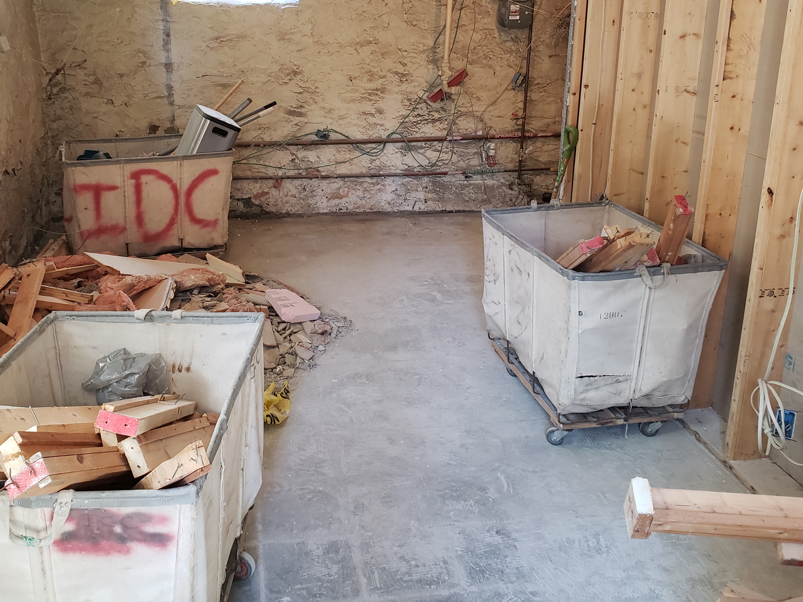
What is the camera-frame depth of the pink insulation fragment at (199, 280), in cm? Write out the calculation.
Edges: (174, 281), (223, 273)
Actual size across the view ≈ 30.6 cm
Apparent size = √((223 - 174)² + (281 - 273)²) = 50 px
Focal length ≈ 780 px
Distance from the camera = focal length × actual size / apparent size = 780 × 30.6 / 50 = 477.4 cm
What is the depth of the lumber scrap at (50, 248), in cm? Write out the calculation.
Edges: (35, 259), (68, 252)
Actual size across the view ≈ 21.3 cm
Apparent size = √((68 - 35)² + (259 - 252)²) = 34 px
Distance from the camera = focal length × actual size / apparent size = 780 × 21.3 / 34 = 488.6 cm
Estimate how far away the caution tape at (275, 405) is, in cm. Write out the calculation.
Edges: (272, 381), (272, 424)
Actual size across the view ≈ 19.7 cm
Apparent size = 424 - 381 = 43 px
Distance from the camera = focal length × actual size / apparent size = 780 × 19.7 / 43 = 357.3 cm
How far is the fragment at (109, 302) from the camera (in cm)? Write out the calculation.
Edges: (76, 307), (135, 307)
Actual size across the view ≈ 29.5 cm
Apparent size = 135 - 76 = 59 px
Distance from the camera = focal length × actual size / apparent size = 780 × 29.5 / 59 = 390.0 cm
